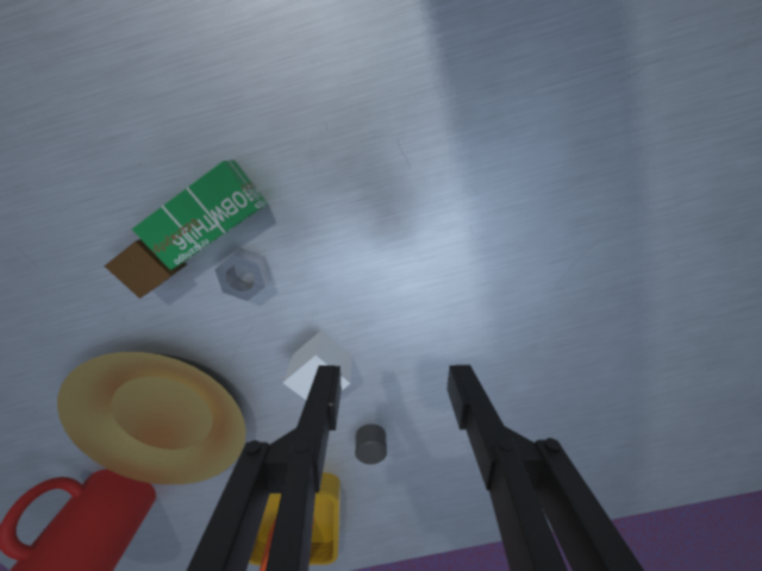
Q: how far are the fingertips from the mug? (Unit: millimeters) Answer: 345 millimetres
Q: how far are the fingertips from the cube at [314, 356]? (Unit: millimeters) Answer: 110 millimetres
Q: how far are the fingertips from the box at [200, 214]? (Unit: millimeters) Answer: 166 millimetres
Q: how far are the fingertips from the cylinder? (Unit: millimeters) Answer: 186 millimetres
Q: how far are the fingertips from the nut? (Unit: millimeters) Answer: 159 millimetres
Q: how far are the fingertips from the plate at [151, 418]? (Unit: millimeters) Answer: 280 millimetres
